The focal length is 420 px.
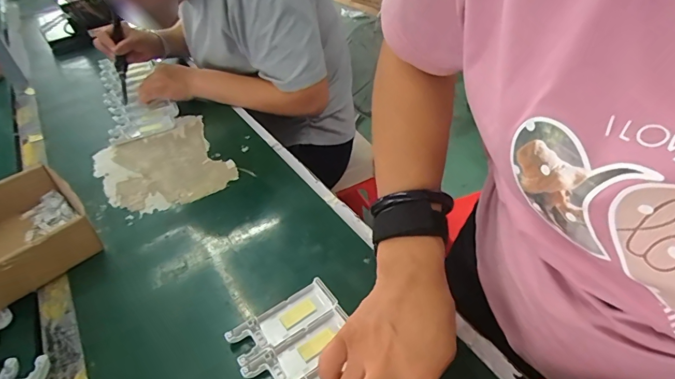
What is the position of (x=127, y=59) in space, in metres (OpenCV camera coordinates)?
(-0.421, -0.262, 0.831)

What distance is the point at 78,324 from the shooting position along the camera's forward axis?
0.438 metres

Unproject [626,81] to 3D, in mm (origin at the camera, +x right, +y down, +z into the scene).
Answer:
(122, -46, 173)

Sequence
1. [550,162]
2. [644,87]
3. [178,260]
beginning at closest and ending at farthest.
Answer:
[644,87]
[550,162]
[178,260]

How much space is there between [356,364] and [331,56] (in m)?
0.647

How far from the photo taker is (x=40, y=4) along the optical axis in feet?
5.558

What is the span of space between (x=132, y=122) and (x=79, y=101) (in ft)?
0.672

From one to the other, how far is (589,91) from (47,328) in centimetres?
52.3

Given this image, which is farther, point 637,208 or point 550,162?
point 550,162

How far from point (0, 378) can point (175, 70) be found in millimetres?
540

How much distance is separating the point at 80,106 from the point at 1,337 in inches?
21.83

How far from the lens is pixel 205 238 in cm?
51.1

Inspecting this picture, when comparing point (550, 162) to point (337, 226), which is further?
point (337, 226)

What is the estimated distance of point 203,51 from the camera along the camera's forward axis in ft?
2.650

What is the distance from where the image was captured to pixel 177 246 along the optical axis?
1.669 ft

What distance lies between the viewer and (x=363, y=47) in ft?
5.896

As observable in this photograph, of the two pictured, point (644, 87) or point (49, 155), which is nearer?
point (644, 87)

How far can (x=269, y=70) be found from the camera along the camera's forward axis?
0.712 metres

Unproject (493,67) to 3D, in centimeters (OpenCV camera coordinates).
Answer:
(8.7, -6.9, 23.0)

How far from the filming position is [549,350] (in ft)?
1.012

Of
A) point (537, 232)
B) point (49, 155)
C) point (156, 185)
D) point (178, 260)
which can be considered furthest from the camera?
point (49, 155)

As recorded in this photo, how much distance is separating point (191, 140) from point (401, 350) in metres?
0.530

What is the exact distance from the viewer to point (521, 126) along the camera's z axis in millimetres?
207
